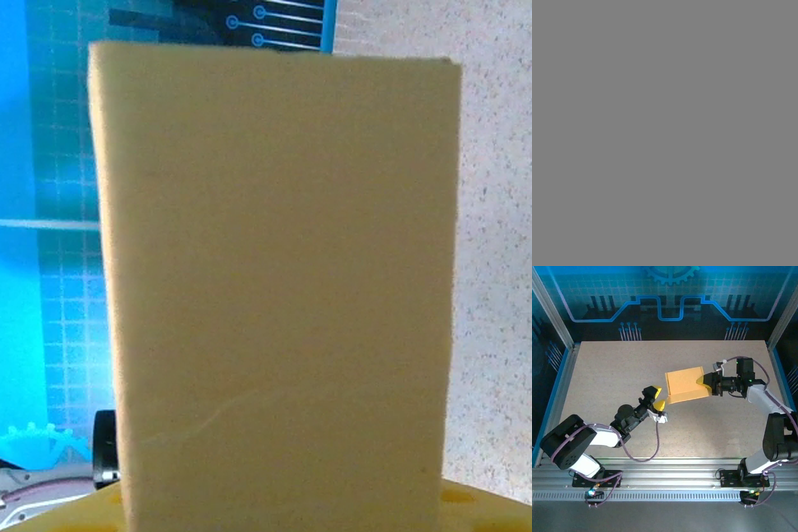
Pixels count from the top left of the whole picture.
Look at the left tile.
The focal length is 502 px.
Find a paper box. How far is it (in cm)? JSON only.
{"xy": [276, 319], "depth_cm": 5.7}
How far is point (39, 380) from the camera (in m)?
0.800
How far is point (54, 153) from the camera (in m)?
0.718
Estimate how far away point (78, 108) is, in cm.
71.2
